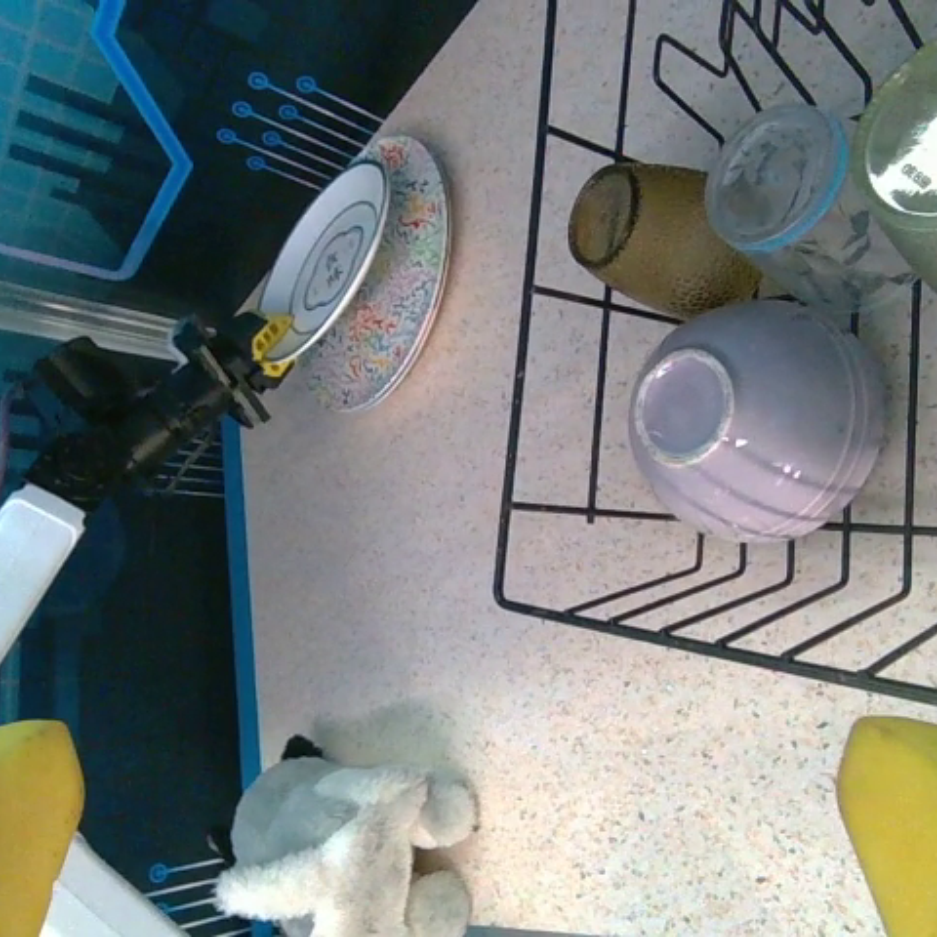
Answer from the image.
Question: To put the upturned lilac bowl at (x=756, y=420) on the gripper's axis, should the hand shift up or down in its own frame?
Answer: Down.

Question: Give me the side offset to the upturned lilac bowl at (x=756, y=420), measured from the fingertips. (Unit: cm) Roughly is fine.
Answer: Right: 12 centimeters.

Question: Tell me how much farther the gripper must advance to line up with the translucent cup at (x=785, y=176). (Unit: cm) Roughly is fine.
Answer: 25 centimeters.

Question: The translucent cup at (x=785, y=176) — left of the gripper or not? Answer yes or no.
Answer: No.

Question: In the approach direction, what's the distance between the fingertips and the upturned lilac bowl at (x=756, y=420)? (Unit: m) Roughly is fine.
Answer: 0.22 meters.

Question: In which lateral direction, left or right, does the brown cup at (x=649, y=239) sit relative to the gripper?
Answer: Right.

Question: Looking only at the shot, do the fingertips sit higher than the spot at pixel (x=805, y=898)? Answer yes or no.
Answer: Yes.

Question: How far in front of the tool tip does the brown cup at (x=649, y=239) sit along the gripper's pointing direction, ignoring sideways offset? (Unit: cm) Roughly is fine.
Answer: 29 centimeters.

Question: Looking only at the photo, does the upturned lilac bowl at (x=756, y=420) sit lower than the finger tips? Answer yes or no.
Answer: No.

